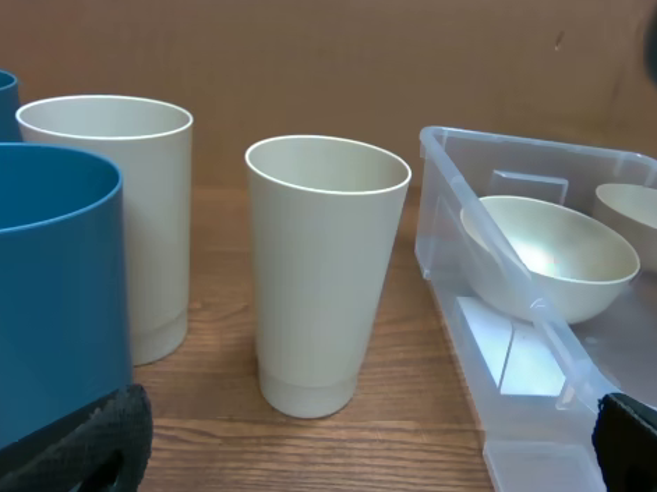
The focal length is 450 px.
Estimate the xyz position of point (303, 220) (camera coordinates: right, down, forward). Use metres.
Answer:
(-0.011, -0.012, 0.220)

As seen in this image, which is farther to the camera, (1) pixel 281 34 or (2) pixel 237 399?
(1) pixel 281 34

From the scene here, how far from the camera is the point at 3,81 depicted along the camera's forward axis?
359 millimetres

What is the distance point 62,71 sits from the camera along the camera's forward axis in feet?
1.803

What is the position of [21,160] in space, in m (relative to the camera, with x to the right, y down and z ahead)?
(-0.149, -0.042, 0.238)

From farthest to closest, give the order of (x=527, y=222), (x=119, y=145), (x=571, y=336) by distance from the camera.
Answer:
(x=527, y=222) > (x=119, y=145) > (x=571, y=336)

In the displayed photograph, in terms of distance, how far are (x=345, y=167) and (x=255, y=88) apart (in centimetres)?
31.6

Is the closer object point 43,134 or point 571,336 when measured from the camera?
point 571,336

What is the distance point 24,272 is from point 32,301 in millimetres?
14

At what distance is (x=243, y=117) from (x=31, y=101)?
24.2 centimetres

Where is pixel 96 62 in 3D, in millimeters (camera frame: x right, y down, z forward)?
(-261, -209, 543)

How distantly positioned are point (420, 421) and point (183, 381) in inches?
6.53

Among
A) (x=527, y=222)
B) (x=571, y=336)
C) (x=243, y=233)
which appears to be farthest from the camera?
(x=243, y=233)

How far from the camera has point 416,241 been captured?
0.497m

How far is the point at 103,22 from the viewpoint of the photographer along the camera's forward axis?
0.522m

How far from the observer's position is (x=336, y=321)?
0.844 ft

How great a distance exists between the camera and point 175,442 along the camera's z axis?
28.1cm

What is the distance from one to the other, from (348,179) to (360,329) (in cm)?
9.5

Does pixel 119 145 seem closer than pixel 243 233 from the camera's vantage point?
Yes

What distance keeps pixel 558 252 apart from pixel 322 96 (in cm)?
33.0

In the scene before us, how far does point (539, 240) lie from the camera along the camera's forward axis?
1.529ft

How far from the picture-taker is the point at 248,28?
521 mm

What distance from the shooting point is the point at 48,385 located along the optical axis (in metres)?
0.204
